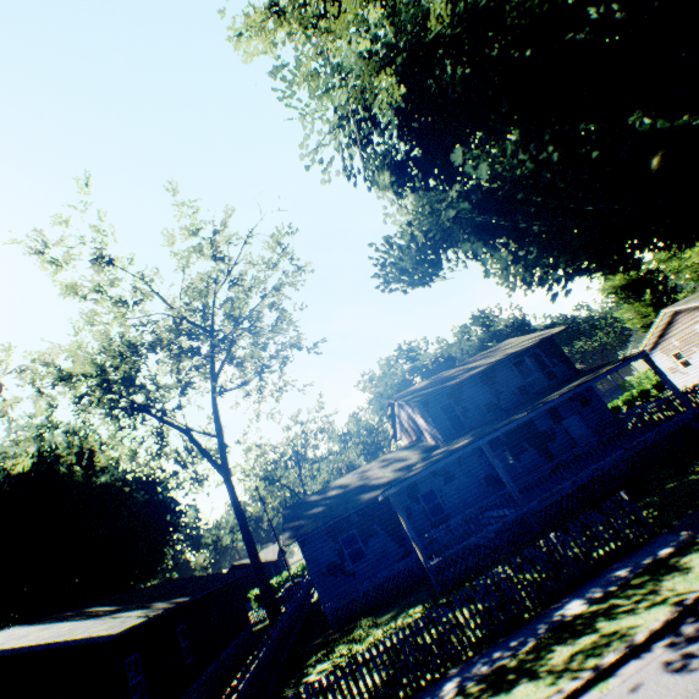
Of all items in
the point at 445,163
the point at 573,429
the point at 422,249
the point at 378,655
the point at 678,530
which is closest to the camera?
the point at 378,655

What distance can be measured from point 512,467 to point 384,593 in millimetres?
17209

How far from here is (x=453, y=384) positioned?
78.3 ft

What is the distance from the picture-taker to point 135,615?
15.7m

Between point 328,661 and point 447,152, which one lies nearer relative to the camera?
point 328,661

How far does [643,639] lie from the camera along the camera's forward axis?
7143 mm

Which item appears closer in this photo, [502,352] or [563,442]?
[563,442]

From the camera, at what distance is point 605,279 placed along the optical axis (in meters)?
44.2

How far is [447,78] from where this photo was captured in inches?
683

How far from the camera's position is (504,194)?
16861 mm

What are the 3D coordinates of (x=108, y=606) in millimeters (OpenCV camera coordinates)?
(-12026, 12780, 19329)

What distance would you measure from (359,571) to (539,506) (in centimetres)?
969

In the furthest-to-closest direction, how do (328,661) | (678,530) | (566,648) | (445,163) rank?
1. (445,163)
2. (328,661)
3. (678,530)
4. (566,648)

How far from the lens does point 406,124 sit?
17.9m

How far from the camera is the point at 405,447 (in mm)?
27702

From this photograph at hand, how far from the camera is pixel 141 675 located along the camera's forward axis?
15.1 metres

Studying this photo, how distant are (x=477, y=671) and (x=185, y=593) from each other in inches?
692

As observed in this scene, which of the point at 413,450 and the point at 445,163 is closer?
the point at 445,163

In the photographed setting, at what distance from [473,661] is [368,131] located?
62.5 ft

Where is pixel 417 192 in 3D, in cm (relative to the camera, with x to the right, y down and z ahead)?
(393, -919, 2279)

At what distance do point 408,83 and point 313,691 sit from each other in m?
20.5

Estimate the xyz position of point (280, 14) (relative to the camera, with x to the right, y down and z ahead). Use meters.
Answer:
(-2.20, -10.67, 12.16)

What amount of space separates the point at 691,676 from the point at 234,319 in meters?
28.2
